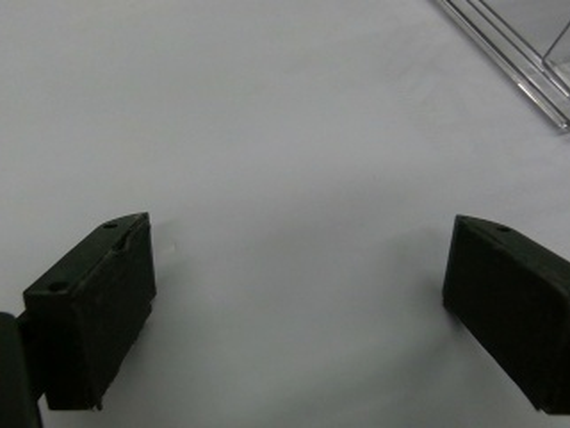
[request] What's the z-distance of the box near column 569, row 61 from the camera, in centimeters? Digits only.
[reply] 15.1
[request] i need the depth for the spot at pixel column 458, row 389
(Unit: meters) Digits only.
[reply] 0.095
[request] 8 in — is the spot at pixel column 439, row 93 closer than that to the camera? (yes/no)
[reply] yes
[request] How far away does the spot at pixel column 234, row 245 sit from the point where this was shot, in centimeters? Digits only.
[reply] 11.1
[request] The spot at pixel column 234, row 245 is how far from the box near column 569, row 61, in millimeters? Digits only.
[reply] 144
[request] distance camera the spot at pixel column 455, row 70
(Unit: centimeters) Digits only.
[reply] 14.8
